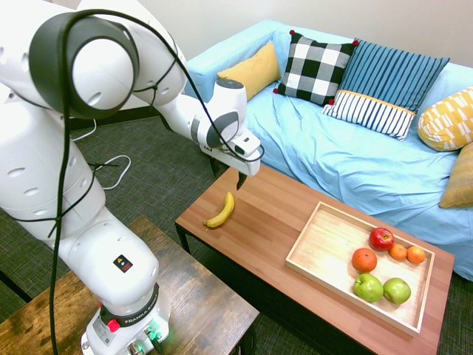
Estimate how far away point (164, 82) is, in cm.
47.4
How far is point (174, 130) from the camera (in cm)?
74.8
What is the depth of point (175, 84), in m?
0.490
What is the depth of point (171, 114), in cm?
71.0
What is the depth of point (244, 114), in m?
0.767
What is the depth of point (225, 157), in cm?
88.1
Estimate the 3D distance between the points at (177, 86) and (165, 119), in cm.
24.7
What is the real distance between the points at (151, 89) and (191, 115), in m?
0.222
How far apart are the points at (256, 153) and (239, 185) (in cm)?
14.1
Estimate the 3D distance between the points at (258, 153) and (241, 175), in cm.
9.9
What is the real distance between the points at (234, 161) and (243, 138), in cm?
8.4
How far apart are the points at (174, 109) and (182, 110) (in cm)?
1.8
